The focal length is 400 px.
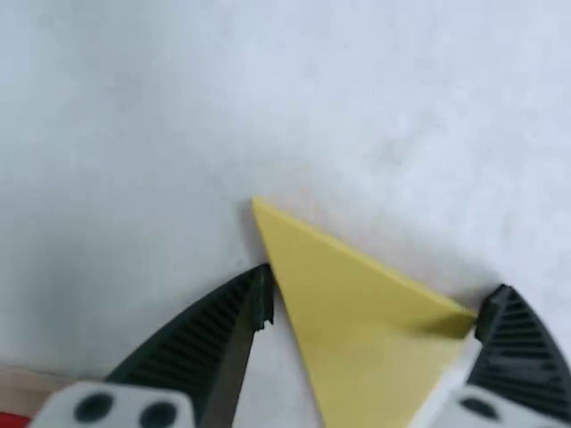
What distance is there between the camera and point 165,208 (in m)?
0.126

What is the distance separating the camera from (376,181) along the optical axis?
0.120 metres

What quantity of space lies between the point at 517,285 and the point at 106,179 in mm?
130

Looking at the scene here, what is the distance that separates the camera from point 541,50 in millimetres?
112

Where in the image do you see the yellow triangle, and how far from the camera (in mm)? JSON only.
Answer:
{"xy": [357, 312], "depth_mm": 123}

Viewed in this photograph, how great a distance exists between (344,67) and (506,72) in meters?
0.045

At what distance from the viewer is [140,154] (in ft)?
0.405

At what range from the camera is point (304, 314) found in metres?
0.125

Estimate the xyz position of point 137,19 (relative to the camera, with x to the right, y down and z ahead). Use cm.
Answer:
(-4.6, -5.7, 11.7)

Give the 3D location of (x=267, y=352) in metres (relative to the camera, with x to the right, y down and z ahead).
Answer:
(-0.010, 0.048, 0.140)

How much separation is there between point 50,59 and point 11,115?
2.1 centimetres

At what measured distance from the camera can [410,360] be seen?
0.125 m

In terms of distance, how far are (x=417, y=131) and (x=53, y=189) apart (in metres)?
0.113

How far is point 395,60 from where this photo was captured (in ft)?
0.375

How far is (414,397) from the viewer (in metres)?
0.129
